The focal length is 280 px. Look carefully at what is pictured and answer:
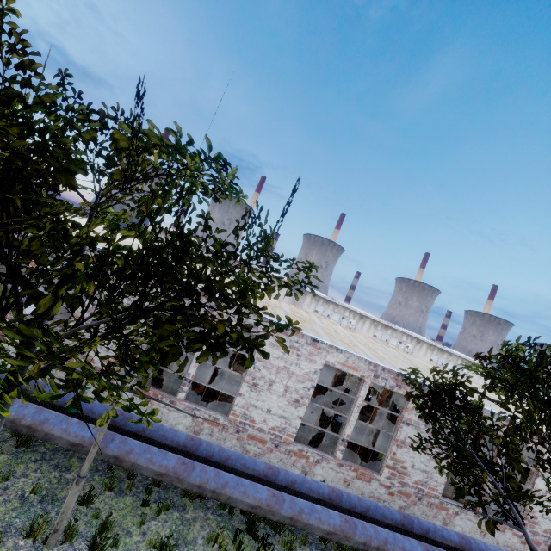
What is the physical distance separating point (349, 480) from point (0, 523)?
390 inches

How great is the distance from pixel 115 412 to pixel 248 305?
5.24 ft

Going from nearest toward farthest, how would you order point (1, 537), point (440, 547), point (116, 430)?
point (1, 537)
point (116, 430)
point (440, 547)

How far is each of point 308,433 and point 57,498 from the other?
27.5 ft

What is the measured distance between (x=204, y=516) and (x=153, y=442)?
224cm

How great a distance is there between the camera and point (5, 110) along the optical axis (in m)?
3.51

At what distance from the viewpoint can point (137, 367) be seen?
134 inches

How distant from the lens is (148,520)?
6316 mm

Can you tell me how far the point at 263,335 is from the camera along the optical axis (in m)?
2.58

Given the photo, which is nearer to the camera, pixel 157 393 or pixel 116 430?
pixel 116 430

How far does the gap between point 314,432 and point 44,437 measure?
901cm

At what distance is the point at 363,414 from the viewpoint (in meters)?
21.1

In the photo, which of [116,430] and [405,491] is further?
[405,491]

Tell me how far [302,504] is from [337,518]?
99 cm

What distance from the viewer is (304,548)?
24.0ft

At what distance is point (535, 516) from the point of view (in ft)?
36.4

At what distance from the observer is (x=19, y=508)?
18.0 feet

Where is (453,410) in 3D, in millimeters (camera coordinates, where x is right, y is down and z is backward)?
(6141, 4654, -9516)

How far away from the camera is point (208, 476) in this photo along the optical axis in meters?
6.64

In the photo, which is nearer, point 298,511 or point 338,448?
point 298,511

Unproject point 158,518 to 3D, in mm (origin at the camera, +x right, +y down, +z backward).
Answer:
(-2721, 5673, -6426)

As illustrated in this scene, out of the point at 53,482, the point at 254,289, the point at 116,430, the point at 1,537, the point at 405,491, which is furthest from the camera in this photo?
the point at 405,491

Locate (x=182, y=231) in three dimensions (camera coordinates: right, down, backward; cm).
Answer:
(-96, -46, -286)
